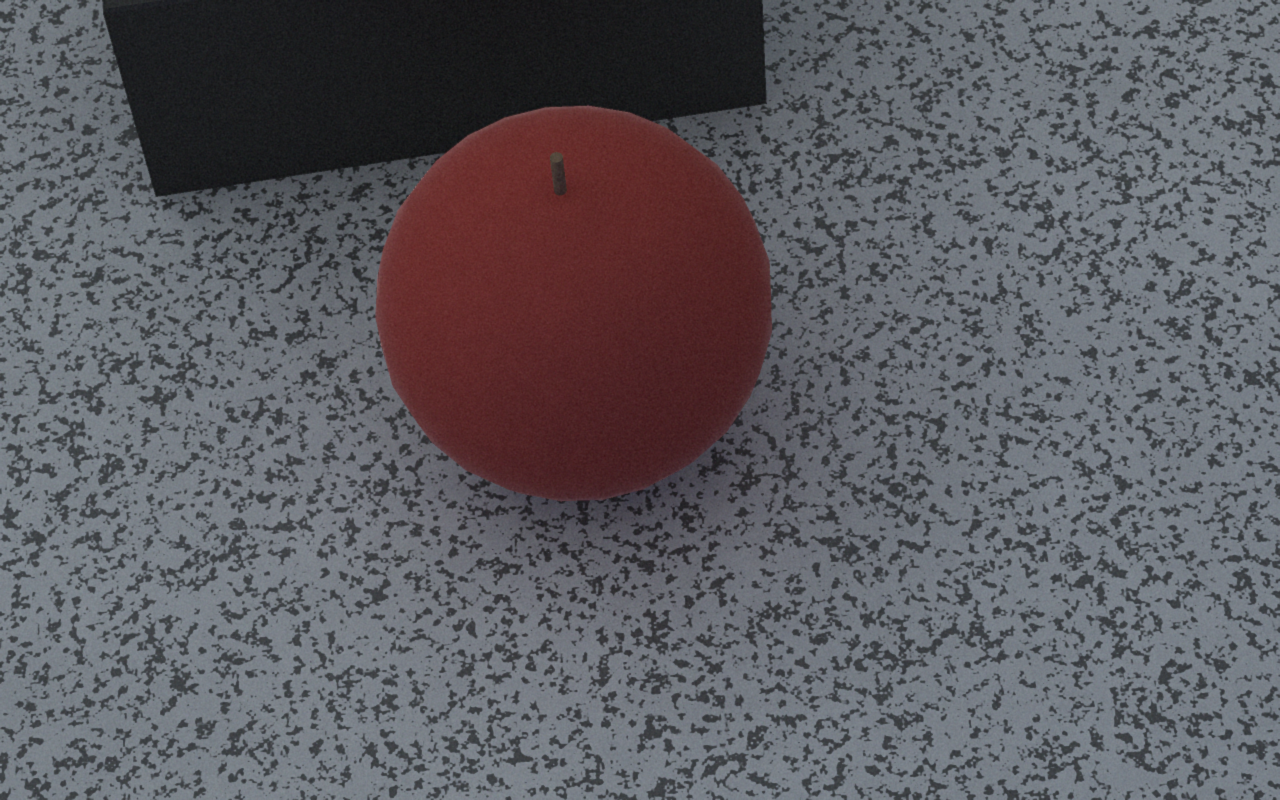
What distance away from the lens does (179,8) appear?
68.9 centimetres

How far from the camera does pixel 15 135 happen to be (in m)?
0.751

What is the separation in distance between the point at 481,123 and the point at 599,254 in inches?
4.34

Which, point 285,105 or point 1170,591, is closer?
point 1170,591

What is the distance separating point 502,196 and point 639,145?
0.030 m

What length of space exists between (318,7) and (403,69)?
28 mm

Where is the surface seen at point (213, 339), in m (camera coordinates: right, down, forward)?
(-0.092, -0.013, 0.715)

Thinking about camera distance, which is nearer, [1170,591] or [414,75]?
[1170,591]

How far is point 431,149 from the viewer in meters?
0.738

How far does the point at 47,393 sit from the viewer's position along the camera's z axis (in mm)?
709

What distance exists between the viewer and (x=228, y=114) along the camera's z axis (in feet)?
2.356

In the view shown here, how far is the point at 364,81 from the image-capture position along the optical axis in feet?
2.349

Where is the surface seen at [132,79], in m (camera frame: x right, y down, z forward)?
(-0.108, -0.068, 0.704)

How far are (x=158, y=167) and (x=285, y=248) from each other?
3.3 cm

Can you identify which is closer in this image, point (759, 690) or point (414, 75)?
point (759, 690)

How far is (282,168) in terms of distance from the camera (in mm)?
736

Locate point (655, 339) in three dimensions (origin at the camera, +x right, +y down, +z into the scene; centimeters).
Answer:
(0.3, -1.2, 63.3)

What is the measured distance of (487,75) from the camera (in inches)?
28.36

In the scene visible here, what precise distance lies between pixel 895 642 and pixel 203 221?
18.7cm

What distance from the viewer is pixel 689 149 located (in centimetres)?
65.8

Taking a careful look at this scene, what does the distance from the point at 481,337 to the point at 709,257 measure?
47 millimetres
